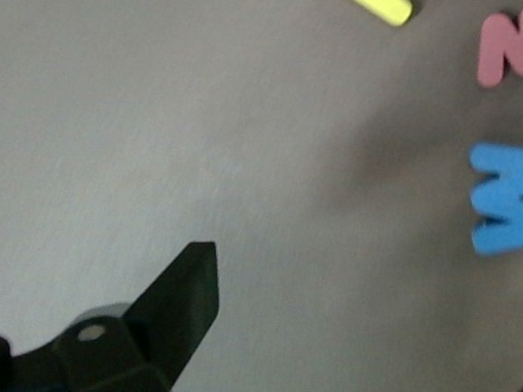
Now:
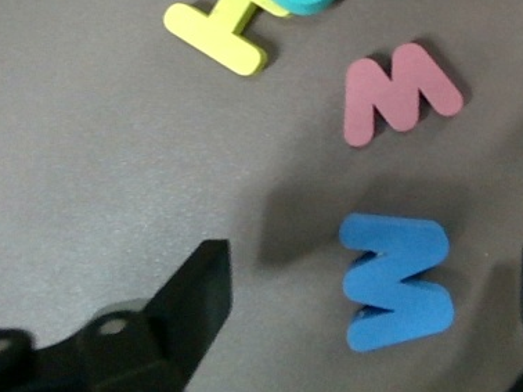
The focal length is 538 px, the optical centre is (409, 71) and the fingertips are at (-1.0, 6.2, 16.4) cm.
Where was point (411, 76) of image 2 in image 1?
out of view
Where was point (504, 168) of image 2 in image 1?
out of view
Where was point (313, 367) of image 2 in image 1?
[440, 267]
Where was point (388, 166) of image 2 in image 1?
[512, 104]
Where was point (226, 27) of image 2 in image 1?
out of view
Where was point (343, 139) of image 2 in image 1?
[477, 80]
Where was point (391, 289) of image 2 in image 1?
[509, 205]
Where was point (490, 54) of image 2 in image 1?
out of view
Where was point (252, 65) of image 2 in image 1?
[402, 16]
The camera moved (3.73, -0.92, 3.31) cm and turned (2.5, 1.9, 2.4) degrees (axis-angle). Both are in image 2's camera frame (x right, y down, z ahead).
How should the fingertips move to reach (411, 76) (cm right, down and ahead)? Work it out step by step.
Match in image 1: out of view, so can't triangulate
Depth by eye ≈ 15.6 cm
Right of the camera = (x − centre x) × depth ÷ focal length = (411 − 409) × 15.6 ÷ 538 = 0.1 cm
Down from the camera = (y − centre y) × depth ÷ focal length = (76 − 71) × 15.6 ÷ 538 = 0.1 cm
Offset = (right, down, depth) − fingertips = (0.1, 0.1, 15.6) − (-1.0, 6.2, 16.4) = (1.1, -6.1, -0.8) cm
Would closing now pinch that exact spot? no
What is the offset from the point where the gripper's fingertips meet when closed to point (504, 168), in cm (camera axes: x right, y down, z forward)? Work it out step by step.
Match in image 1: out of view, so can't triangulate
Depth by eye ≈ 16.2 cm
Right of the camera = (x − centre x) × depth ÷ focal length = (504 − 409) × 16.2 ÷ 538 = 2.9 cm
Down from the camera = (y − centre y) × depth ÷ focal length = (168 − 71) × 16.2 ÷ 538 = 2.9 cm
Offset = (right, down, depth) − fingertips = (2.9, 2.9, 16.2) − (-1.0, 6.2, 16.4) = (3.9, -3.3, -0.2) cm
Would closing now pinch that exact spot? no
